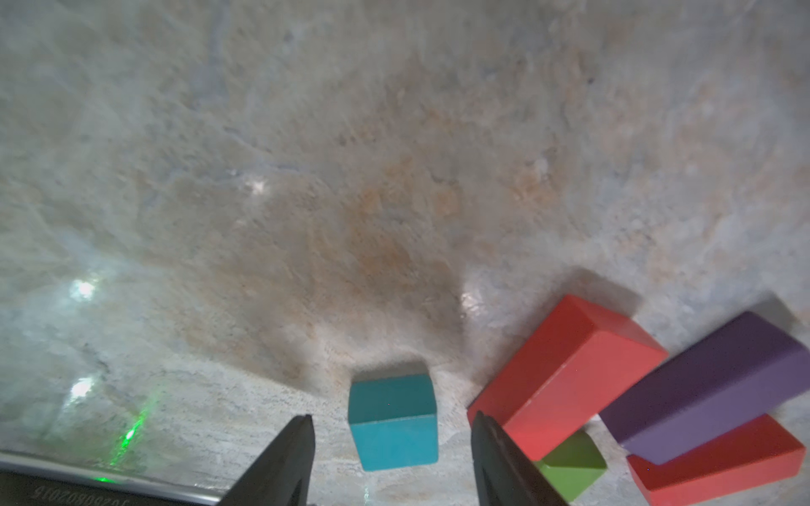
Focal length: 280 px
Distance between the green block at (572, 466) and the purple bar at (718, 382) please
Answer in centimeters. 5.7 cm
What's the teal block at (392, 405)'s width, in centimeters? 2.7 cm
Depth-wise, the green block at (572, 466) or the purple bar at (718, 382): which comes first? the purple bar
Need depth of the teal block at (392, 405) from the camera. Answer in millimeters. 91 mm
